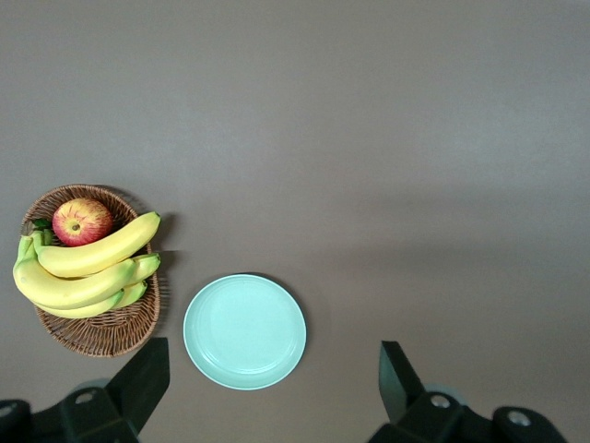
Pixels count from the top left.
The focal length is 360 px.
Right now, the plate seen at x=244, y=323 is 44.8cm from the gripper tips.
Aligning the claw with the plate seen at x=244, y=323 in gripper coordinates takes 7.9cm left and 13.8cm down.
